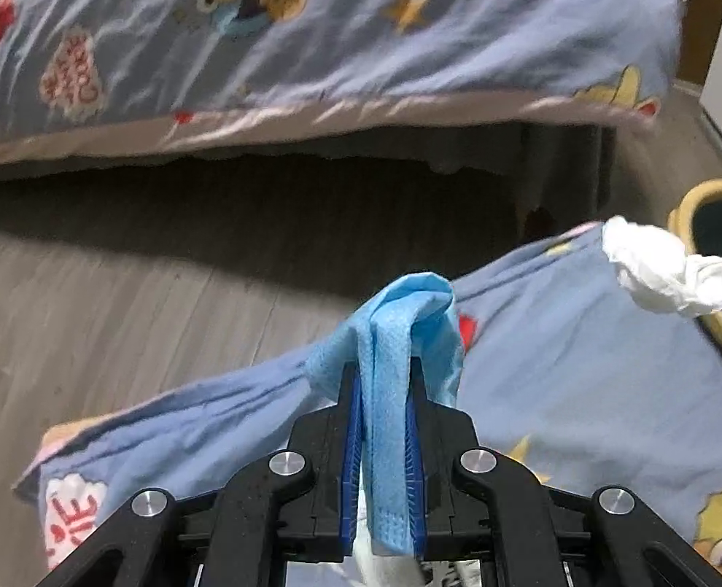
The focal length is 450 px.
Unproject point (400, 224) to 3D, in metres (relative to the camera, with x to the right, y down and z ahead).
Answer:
(0.062, -0.110, 0.708)

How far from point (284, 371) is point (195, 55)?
0.433 meters

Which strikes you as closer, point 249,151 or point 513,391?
point 513,391

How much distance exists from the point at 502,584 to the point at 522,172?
53.9cm

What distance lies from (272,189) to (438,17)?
0.465 meters

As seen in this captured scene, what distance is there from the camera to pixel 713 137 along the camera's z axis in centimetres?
83.8

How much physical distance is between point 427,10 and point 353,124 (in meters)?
0.149

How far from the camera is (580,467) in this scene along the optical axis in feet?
0.798

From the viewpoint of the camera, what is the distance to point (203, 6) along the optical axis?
17.80 inches

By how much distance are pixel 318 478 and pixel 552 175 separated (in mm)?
537

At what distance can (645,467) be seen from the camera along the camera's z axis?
0.234 meters

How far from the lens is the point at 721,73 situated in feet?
2.460

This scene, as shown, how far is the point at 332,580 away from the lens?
218 mm

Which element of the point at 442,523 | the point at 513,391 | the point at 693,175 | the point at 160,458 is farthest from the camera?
the point at 693,175

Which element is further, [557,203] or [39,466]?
[557,203]

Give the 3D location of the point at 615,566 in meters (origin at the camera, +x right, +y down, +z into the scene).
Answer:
(0.035, 0.039, 0.047)

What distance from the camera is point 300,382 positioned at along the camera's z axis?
282mm

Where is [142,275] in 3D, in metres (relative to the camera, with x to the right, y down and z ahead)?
(-0.361, -0.026, 0.679)

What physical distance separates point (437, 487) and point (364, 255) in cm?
61.3

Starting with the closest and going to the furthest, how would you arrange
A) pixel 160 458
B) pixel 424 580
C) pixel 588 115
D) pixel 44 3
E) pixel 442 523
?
pixel 442 523
pixel 424 580
pixel 160 458
pixel 588 115
pixel 44 3

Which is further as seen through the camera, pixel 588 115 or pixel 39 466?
pixel 588 115

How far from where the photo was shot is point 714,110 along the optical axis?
81.9cm

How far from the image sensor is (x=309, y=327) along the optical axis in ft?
1.981
